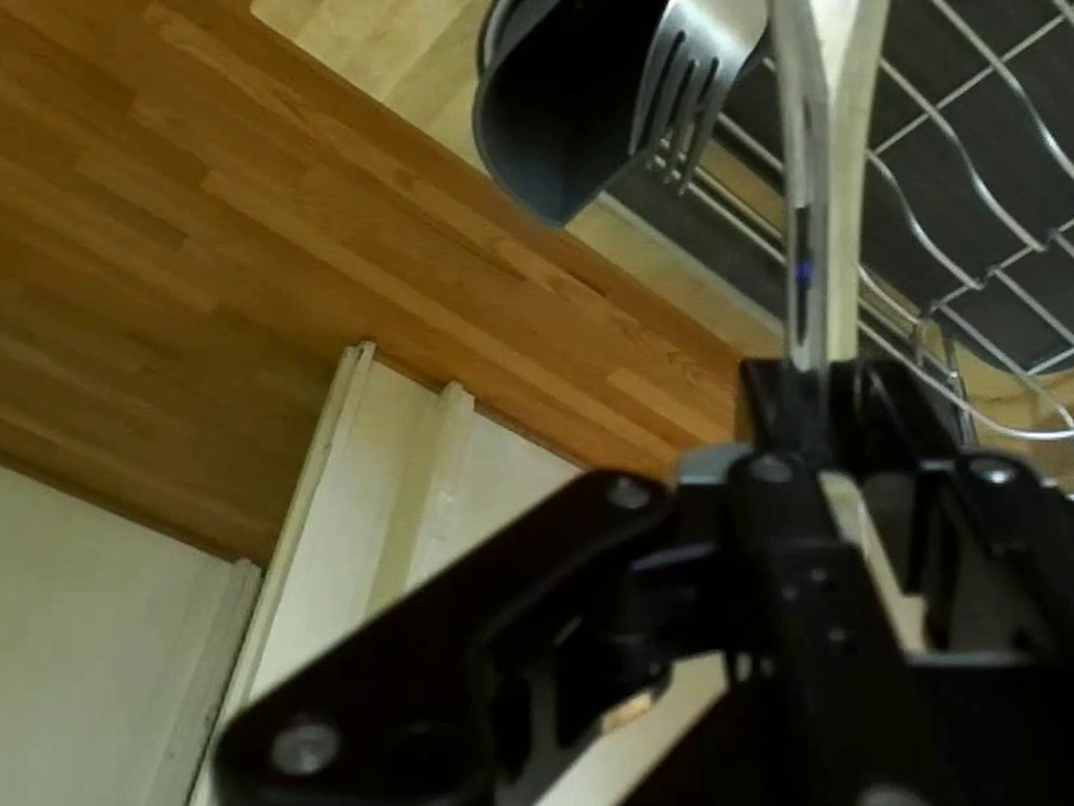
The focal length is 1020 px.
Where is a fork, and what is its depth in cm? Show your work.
Location: (716, 13)
Endpoints: (653, 36), (736, 77)
Span in the image = sqrt((736 - 653)^2 + (77 - 36)^2) = 93 px
True span: about 2.5 cm
Distance from the camera = focal length * true span / span in the image = 1020 * 2.5 / 93 = 27.4 cm
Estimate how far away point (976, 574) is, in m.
0.11
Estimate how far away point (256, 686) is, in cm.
148.9
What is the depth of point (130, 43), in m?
1.57
